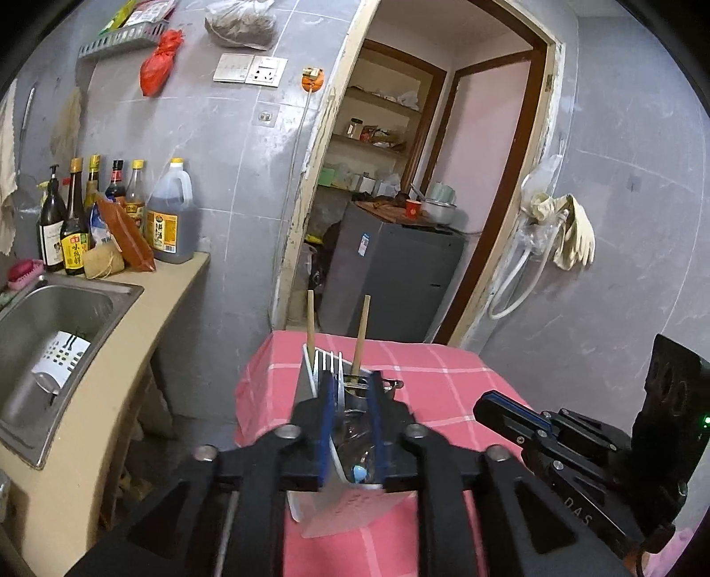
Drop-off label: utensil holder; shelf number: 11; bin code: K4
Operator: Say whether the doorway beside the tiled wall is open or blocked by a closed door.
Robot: It is open
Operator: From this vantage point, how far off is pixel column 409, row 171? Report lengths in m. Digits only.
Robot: 1.78
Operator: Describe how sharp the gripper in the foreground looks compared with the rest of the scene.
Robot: The gripper in the foreground looks blurry, while the room behind it is fairly clear.
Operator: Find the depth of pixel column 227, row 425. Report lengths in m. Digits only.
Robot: 1.01
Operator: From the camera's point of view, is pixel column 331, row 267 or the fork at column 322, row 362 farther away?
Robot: pixel column 331, row 267
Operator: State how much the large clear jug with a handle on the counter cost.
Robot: The photo can't show what the jug cost, so I can't tell.
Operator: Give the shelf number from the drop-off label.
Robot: Shelf number 11
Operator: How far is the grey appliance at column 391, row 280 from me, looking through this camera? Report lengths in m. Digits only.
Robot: 1.24
